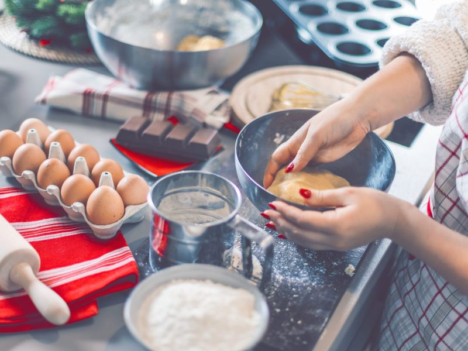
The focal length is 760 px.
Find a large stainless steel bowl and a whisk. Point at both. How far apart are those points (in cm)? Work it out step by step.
Large stainless steel bowl: pixel (288, 122), depth ~ 100.4 cm
Whisk: pixel (301, 97), depth ~ 120.0 cm
Difference across the image ~ 6.4 cm
Depth difference = 120.0 - 100.4 = 19.6 cm
Distance = sqrt(difference across the image**2 + depth difference**2) = sqrt(6.4**2 + 19.6**2) = 20.6 cm
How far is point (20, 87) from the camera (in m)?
1.185
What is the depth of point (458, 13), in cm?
91.9
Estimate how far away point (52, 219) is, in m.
0.930
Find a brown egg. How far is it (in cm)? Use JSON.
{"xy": [105, 206], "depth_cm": 88.9}
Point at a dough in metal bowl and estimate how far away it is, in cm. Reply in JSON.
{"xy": [303, 182], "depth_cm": 91.4}
